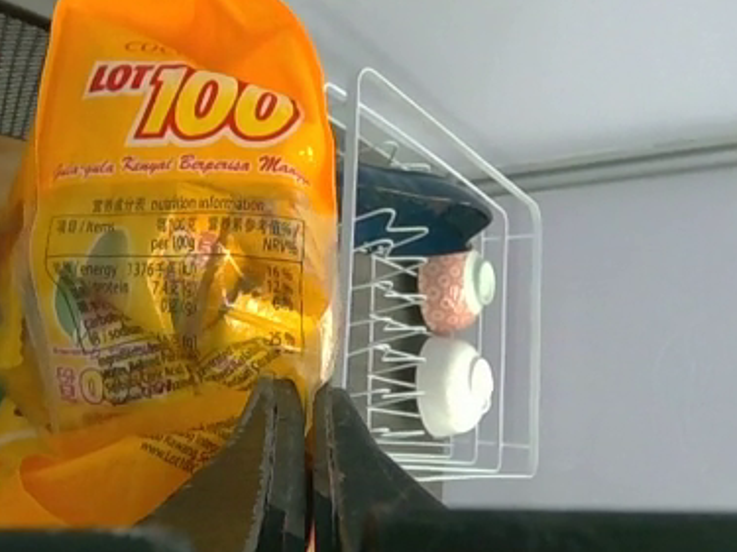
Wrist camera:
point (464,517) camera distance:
36 millimetres
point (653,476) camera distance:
840 millimetres
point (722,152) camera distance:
859 millimetres
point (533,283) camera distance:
953 millimetres
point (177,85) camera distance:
158 millimetres
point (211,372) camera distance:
140 millimetres
